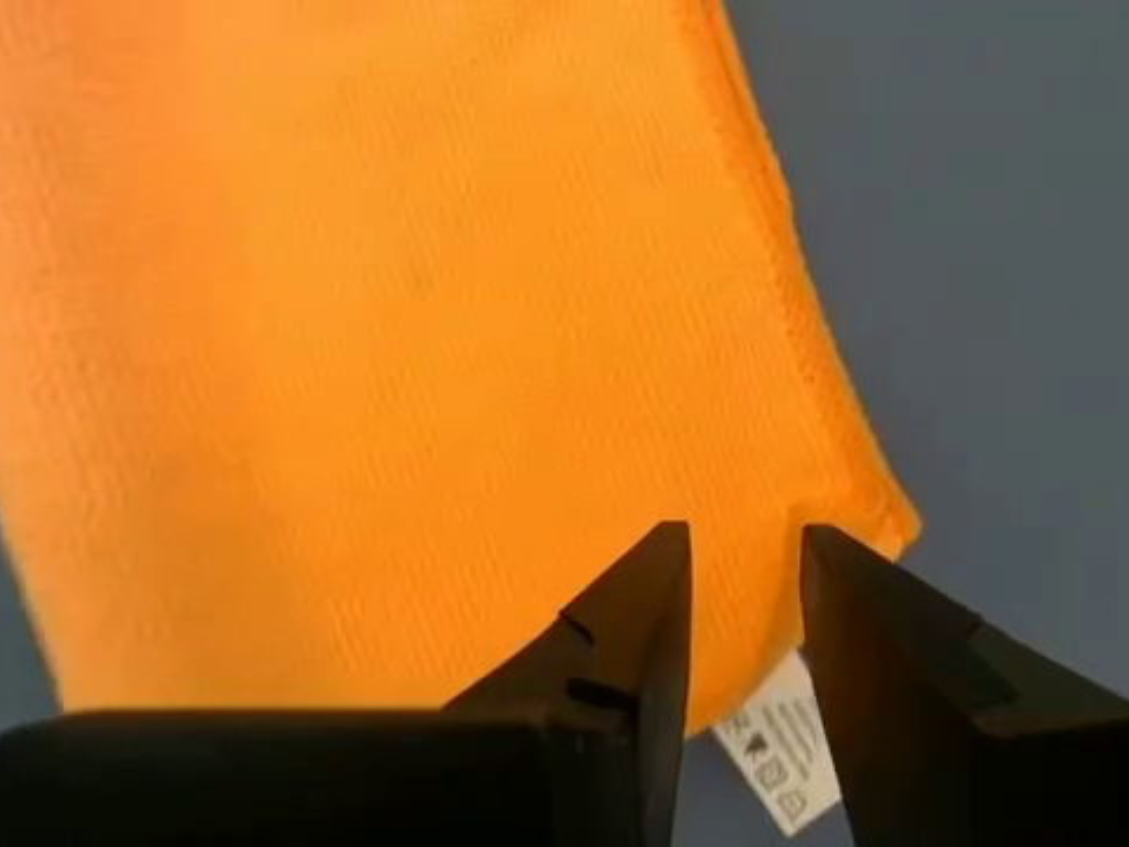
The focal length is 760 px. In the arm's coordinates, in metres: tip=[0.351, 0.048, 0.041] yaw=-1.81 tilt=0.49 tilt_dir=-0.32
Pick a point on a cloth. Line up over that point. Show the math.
Cloth: at (379, 328)
Where the gripper would land: (716, 547)
Offset right in the picture ≈ -0.063 m
Offset up in the picture ≈ 0.040 m
Picture right, in the arm's axes = (cos(yaw), sin(yaw)) = (cos(-1.81), sin(-1.81)) = (-0.237, -0.972)
Picture up, in the arm's axes = (-sin(yaw), cos(yaw)) = (0.972, -0.237)
Move = offset right · picture right + offset up · picture up = -0.063 · (-0.237, -0.972) + 0.040 · (0.972, -0.237) = (0.054, 0.052) m
Target = tip + move = (0.351, 0.048) + (0.054, 0.052) = (0.405, 0.100) m
Length of the move = √(0.054² + 0.052²) = 0.075 m
Already lined up (within 0.02 m)? 0.075 ≥ 0.02, so no
